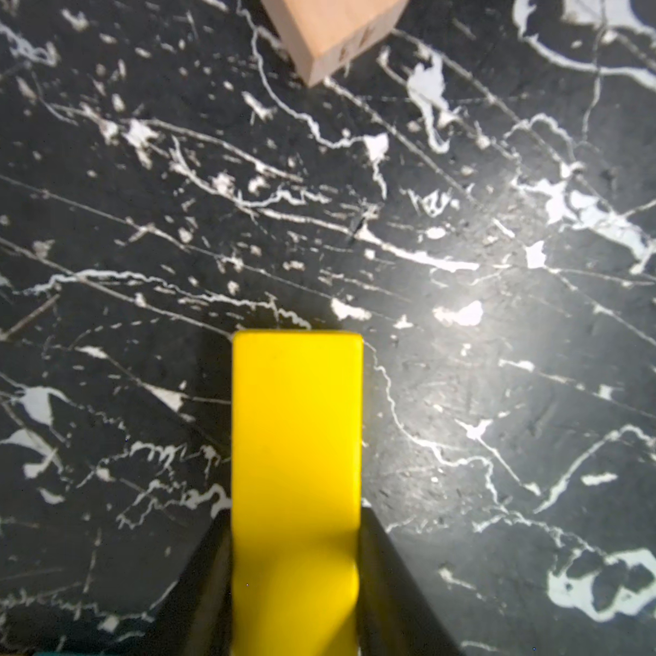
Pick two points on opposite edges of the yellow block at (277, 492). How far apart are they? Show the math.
Physical size: about 2.8 cm
Edges: (231, 492), (360, 494)
Size in pixels = sqrt((360 - 231)^2 + (494 - 492)^2) = 129 px
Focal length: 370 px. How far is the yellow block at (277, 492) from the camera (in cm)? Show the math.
Depth = focal length * physical size / size in pixels = 370 * 2.8 / 129 = 8.0 cm
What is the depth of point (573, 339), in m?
0.105
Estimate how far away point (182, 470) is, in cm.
10.0
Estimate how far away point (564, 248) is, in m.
0.101
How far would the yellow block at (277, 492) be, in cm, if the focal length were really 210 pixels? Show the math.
Depth = focal length * physical size / size in pixels = 210 * 2.8 / 129 = 4.6 cm
